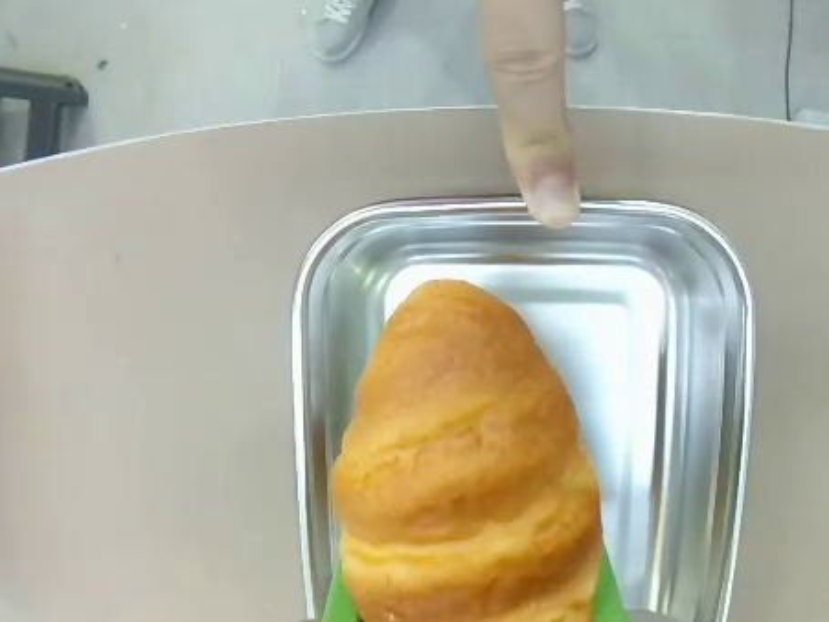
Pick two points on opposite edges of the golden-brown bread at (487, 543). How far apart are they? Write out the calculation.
Real span ≈ 4.6 cm
Edges: (341, 533), (599, 552)
Span in pixels = √((599 − 341)² + (552 − 533)²) = 259 px
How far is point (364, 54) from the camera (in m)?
1.055
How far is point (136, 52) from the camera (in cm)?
112.6
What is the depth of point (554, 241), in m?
0.200
